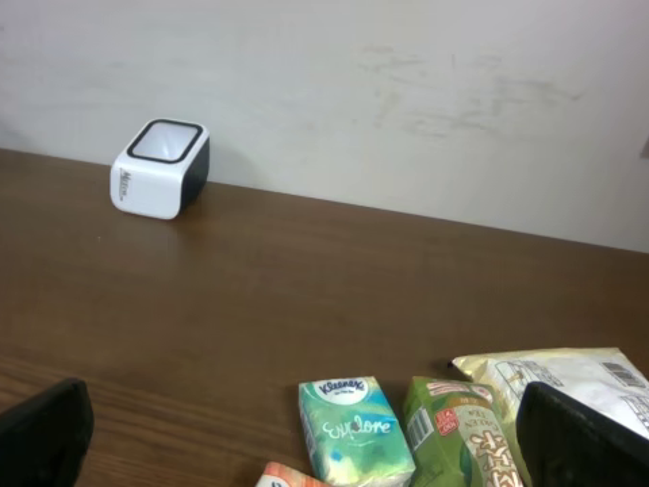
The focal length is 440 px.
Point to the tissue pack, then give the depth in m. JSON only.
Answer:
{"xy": [346, 432], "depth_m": 0.263}

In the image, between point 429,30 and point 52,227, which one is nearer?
point 52,227

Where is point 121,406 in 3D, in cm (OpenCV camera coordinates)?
(-13.7, 11.0, 28.8)

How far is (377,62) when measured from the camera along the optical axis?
54.6 cm

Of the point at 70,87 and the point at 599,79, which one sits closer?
the point at 599,79

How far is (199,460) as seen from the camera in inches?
10.36

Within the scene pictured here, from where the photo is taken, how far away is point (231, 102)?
23.24 inches

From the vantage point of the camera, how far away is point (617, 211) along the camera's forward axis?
0.602 m

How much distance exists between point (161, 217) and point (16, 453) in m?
0.479

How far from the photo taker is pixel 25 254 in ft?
1.383

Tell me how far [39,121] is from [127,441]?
0.570 m

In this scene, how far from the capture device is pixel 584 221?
0.613 metres

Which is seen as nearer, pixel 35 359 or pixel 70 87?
pixel 35 359

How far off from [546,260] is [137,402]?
501mm

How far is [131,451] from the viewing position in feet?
0.857

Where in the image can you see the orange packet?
(285, 476)

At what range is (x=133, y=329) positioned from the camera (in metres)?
0.354

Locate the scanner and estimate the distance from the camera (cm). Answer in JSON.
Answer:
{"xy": [162, 168], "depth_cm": 50.0}

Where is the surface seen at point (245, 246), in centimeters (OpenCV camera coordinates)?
(-9.0, 0.4, 49.3)

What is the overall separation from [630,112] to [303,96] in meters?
0.399
